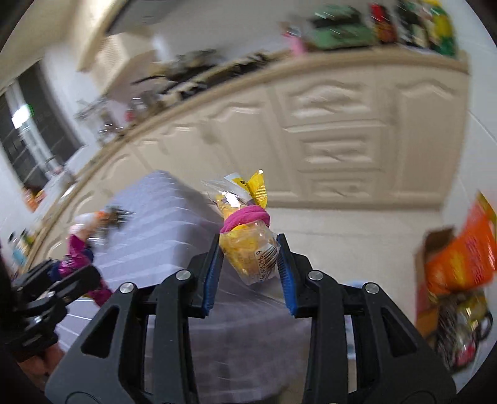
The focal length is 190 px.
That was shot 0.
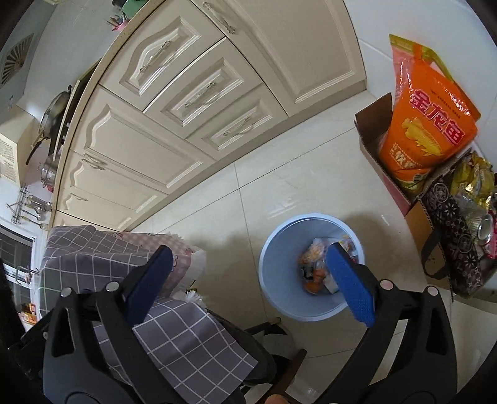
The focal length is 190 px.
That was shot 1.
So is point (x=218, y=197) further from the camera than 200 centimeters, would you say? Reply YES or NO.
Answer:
NO
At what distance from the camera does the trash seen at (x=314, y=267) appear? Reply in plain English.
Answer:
From the viewpoint of this photo, the trash seen at (x=314, y=267) is 53.1 centimeters away.
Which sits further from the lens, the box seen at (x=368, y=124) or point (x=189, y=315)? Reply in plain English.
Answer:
Of point (x=189, y=315) and the box seen at (x=368, y=124), the one farther from the camera is the box seen at (x=368, y=124).
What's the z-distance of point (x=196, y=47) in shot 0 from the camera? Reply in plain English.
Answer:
Point (x=196, y=47) in shot 0 appears at a camera distance of 109.3 centimeters.
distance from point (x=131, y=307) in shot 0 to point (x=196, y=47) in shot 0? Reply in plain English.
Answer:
The 3D distance between point (x=131, y=307) in shot 0 and point (x=196, y=47) in shot 0 comes to 156.4 centimeters.
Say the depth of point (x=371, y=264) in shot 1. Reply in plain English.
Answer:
From where the picture was taken, point (x=371, y=264) in shot 1 is about 50.2 centimeters away.
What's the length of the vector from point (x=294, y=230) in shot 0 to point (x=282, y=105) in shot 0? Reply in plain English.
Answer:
A straight line from point (x=294, y=230) in shot 0 to point (x=282, y=105) in shot 0 would be 66.1 centimeters long.
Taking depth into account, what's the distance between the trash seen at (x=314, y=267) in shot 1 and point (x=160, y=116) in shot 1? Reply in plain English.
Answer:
The distance from the trash seen at (x=314, y=267) in shot 1 to point (x=160, y=116) in shot 1 is 75.6 centimeters.
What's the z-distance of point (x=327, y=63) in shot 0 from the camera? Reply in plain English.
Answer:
Point (x=327, y=63) in shot 0 appears at a camera distance of 48.9 centimeters.
